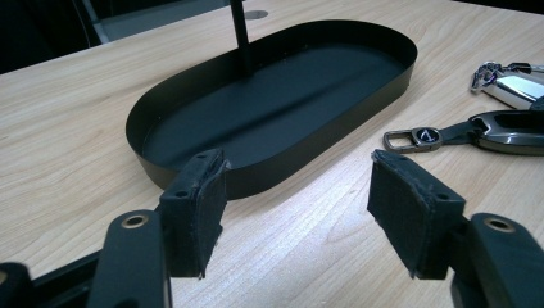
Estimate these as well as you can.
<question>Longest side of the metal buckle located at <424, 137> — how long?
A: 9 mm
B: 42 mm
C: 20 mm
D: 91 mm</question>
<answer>B</answer>
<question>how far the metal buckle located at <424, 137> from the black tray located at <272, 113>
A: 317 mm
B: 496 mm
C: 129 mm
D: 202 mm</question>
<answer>C</answer>
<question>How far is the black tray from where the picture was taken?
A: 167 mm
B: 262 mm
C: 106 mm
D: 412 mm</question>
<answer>B</answer>
